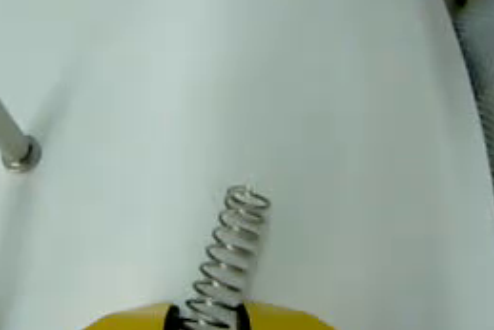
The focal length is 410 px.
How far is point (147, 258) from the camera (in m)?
0.13
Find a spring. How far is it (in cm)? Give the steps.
Location: (233, 247)
Opposite edges: (206, 255), (251, 272)
Size in pixels = sqrt((251 - 206)^2 + (272 - 255)^2) = 48 px
True size ≈ 1.6 cm
Distance = focal length * true size / size in pixels = 410 * 1.6 / 48 = 13.7 cm
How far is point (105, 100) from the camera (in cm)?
16.8
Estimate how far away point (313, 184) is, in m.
0.15
